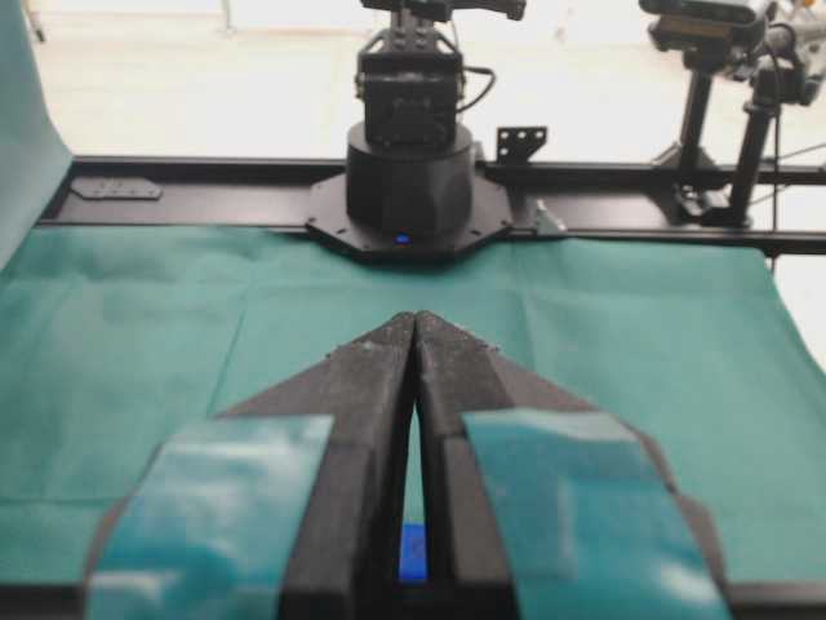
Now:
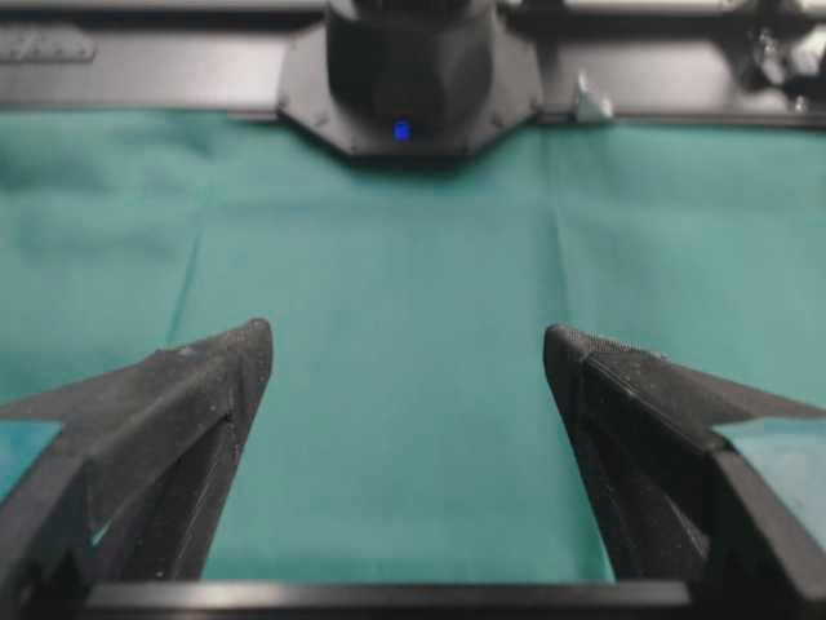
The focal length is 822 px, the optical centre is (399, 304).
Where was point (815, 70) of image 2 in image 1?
[725, 204]
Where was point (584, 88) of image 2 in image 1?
[542, 208]
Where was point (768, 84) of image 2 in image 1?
[688, 216]
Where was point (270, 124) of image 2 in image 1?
[299, 237]
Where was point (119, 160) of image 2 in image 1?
[181, 260]
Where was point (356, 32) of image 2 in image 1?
[370, 161]
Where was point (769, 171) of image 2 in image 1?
[689, 269]
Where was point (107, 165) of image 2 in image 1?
[172, 263]
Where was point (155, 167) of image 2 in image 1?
[209, 265]
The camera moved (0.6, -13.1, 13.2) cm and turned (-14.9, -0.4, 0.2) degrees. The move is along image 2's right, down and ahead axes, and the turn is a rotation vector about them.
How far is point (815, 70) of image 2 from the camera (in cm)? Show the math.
In image 1: (725, 204)
Lens distortion: small
Corrected for the turn = (725, 204) rotated by (14.9, 0.4, -0.2) degrees = (754, -27)
Parallax in y = -27 - 70 = -97 px
Pixels from centre = -27 - 304 = -331 px
Depth = (focal length * move down - pixels from centre * move ahead) / parallax = (822 * (-13.1) - (-331) * 13.2) / (-97) = (-10768.2 - (-4369.2)) / (-97) = -6399 / (-97) = 66.0 cm
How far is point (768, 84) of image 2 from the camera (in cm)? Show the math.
In image 1: (688, 216)
Lens distortion: small
Corrected for the turn = (688, 216) rotated by (14.9, 0.4, -0.2) degrees = (713, -13)
Parallax in y = -13 - 84 = -97 px
Pixels from centre = -13 - 304 = -317 px
Depth = (focal length * move down - pixels from centre * move ahead) / parallax = (822 * (-13.1) - (-317) * 13.2) / (-97) = (-10768.2 - (-4184.4)) / (-97) = -6583.8 / (-97) = 67.9 cm
